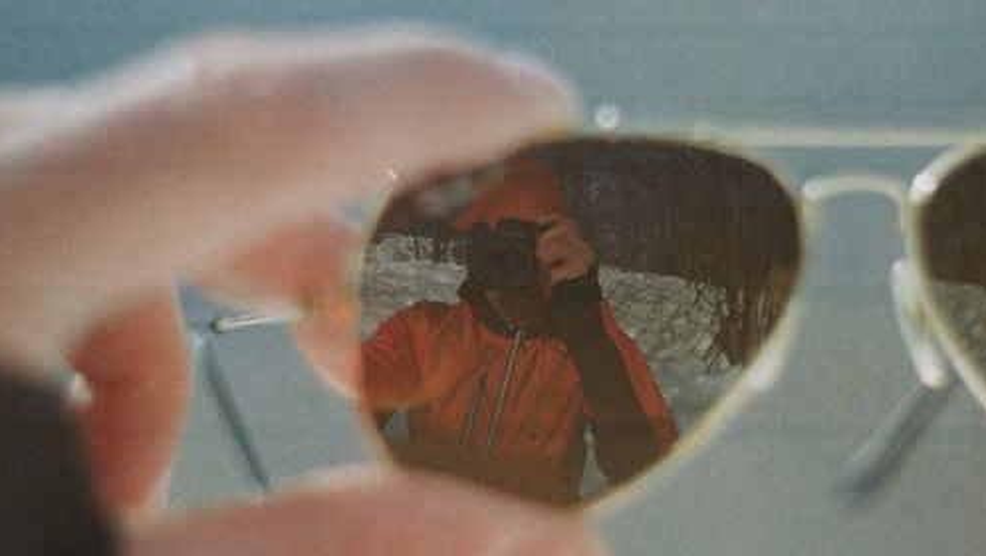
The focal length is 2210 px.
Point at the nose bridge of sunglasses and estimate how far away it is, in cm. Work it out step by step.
Location: (856, 187)
Edges: (802, 189), (909, 197)
Span in the image = sqrt((909 - 802)**2 + (197 - 189)**2) = 107 px
True span ~ 1.5 cm
Depth = focal length * true span / span in the image = 2210 * 1.5 / 107 = 31.0 cm
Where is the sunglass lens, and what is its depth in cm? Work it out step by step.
Location: (570, 310)
Edges: (364, 398), (796, 215)
Span in the image = sqrt((796 - 364)**2 + (398 - 215)**2) = 469 px
True span ~ 6.0 cm
Depth = focal length * true span / span in the image = 2210 * 6.0 / 469 = 28.3 cm
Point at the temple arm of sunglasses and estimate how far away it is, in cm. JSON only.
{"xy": [941, 376], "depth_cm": 30.7}
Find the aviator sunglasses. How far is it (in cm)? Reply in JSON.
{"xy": [713, 265], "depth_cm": 28.8}
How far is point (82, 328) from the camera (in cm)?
27.3
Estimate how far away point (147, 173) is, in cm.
27.0
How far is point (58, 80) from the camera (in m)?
0.30
